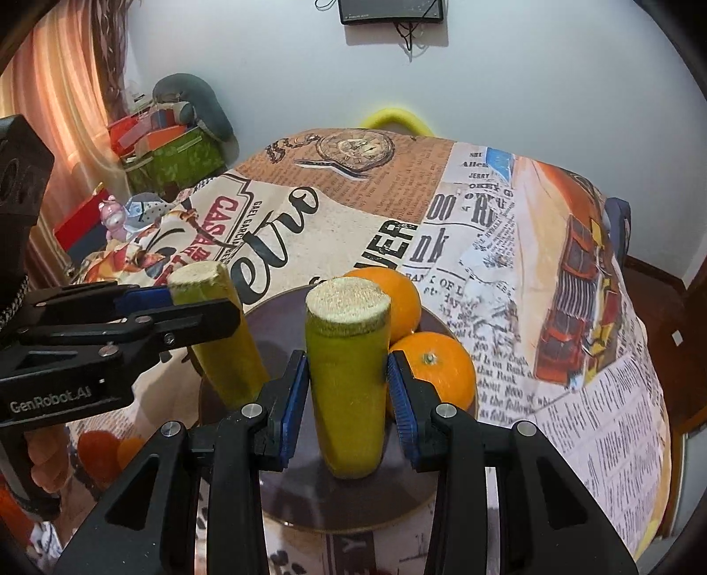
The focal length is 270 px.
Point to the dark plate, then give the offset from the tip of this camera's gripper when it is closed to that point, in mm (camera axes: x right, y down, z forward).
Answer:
(309, 500), offset (-22, 88, 0)

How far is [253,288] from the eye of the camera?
0.892 feet

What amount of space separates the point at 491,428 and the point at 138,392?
0.282 metres

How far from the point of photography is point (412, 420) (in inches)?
3.00

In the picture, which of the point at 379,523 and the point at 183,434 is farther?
the point at 379,523

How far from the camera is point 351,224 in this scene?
32.9cm

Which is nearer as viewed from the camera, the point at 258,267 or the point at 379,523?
the point at 379,523

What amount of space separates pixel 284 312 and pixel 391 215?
0.189 metres

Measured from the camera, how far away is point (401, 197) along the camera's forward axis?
0.351 m

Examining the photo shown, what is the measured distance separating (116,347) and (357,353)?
0.284 feet

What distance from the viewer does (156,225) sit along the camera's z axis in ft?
0.995

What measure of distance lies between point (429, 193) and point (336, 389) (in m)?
0.324

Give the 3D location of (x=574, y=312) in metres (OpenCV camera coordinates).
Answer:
(0.228, 0.020, 0.201)

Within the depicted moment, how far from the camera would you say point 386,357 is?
11.4 cm

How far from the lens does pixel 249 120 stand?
3.875ft

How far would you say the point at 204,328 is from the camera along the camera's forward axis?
0.351 ft

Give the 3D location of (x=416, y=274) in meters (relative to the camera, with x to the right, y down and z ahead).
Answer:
(0.071, -0.019, 0.266)

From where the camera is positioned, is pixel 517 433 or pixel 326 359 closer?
pixel 517 433
